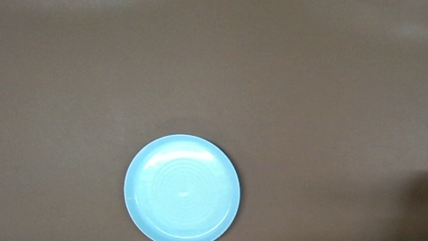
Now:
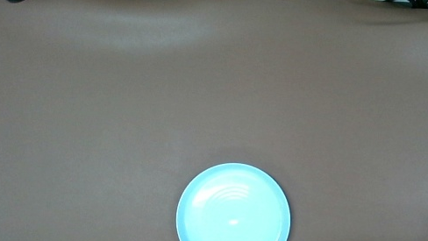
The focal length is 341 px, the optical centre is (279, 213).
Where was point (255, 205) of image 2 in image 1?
[205, 176]
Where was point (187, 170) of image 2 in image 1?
[132, 141]
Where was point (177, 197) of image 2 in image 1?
[124, 170]
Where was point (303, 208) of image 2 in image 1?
[253, 177]
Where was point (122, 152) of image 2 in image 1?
[61, 123]
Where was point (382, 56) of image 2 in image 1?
[331, 17]
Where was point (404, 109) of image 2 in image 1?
[354, 75]
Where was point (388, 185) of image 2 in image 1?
[337, 153]
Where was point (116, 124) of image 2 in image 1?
[50, 92]
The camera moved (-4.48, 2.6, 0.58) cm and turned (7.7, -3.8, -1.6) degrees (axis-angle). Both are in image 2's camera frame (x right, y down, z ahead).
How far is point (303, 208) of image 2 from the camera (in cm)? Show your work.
In image 1: (253, 177)
Lens distortion: small
Without the rotation = (253, 177) rotated by (-7.7, 3.8, 1.6) degrees = (276, 223)
Disparity in x = 276 − 303 = -27 px
Pixels from centre = 276 − 279 = -3 px
Depth = (focal length × move right − pixels from centre × move ahead) / disparity = (341 × (-4.48) − (-3) × 0.58) / (-27) = (-1527.68 − (-1.74)) / (-27) = -1525.94 / (-27) = 56.5 cm
